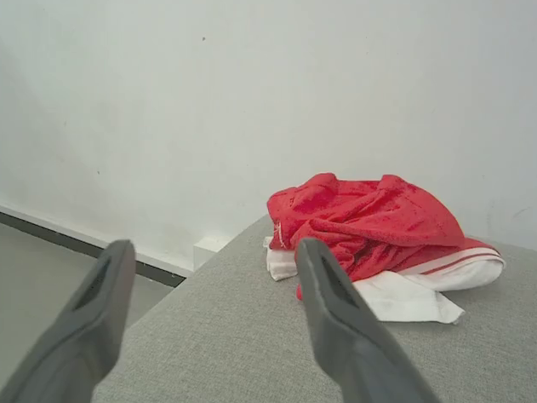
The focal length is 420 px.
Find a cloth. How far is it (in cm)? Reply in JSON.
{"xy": [405, 298], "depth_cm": 34.1}
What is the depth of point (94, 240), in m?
1.18
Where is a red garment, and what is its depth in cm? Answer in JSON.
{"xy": [379, 220], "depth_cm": 38.6}
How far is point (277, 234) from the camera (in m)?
0.43
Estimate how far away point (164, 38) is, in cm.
82.4
